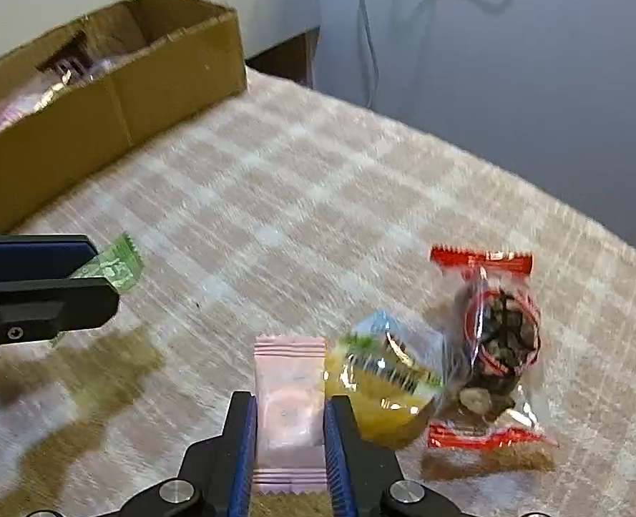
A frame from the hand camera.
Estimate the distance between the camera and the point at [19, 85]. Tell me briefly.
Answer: Roughly 11.8 inches from the viewpoint.
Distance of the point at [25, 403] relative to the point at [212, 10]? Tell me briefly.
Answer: Approximately 11.2 inches.
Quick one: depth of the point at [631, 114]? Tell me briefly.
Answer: About 18.6 inches.
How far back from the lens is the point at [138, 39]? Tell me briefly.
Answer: About 14.4 inches from the camera.
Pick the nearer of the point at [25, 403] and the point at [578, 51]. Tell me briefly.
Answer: The point at [25, 403] is the nearer one.
